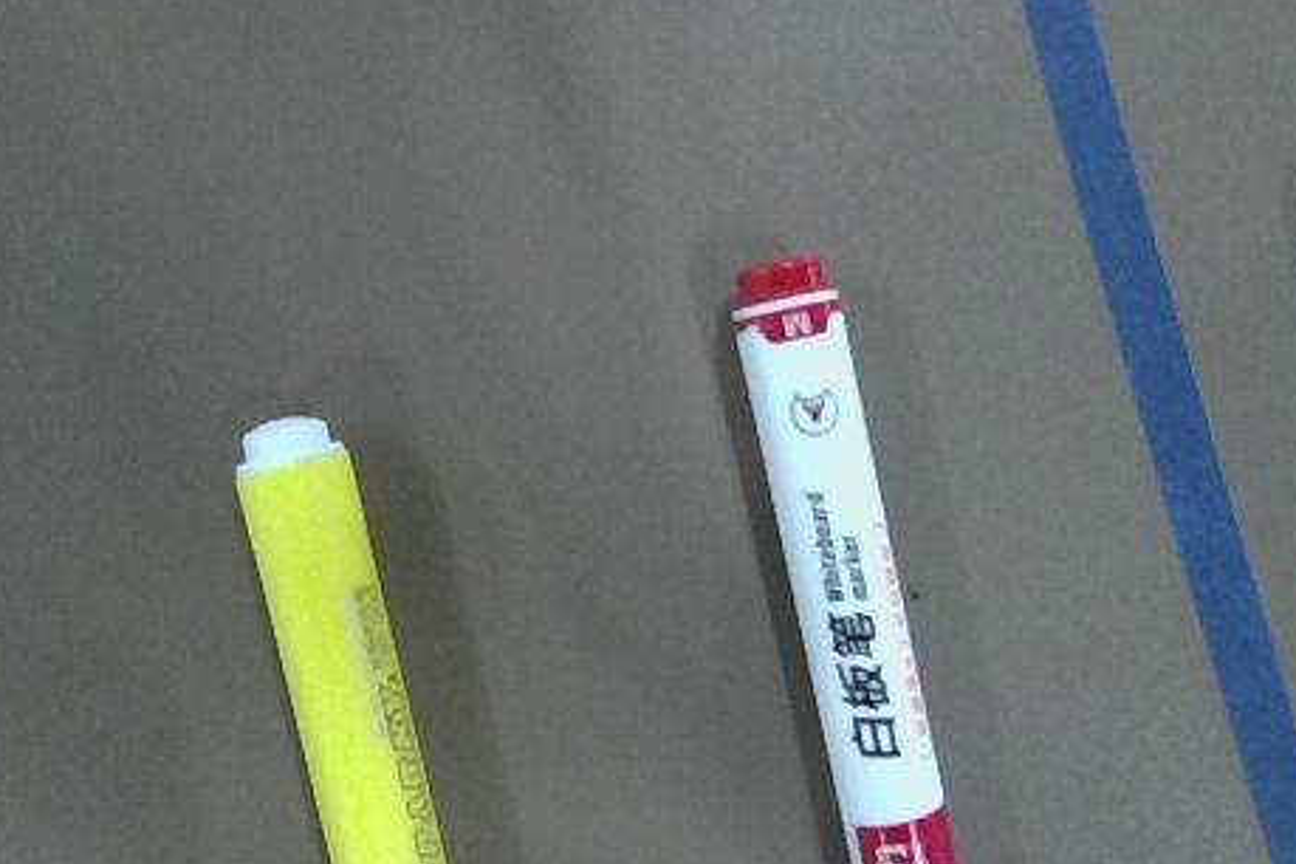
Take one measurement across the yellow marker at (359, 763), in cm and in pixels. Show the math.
Actual size: about 1.5 cm
Opposite edges: (308, 776), (420, 749)
Size in pixels = sqrt((420 - 308)^2 + (776 - 749)^2) = 115 px
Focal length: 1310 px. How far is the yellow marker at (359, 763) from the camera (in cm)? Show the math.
Depth = focal length * actual size / size in pixels = 1310 * 1.5 / 115 = 17.1 cm
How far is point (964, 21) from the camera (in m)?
0.186
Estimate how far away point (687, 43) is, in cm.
18.4
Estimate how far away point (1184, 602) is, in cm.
18.8
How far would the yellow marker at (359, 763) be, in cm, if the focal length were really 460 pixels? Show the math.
Depth = focal length * actual size / size in pixels = 460 * 1.5 / 115 = 6.0 cm
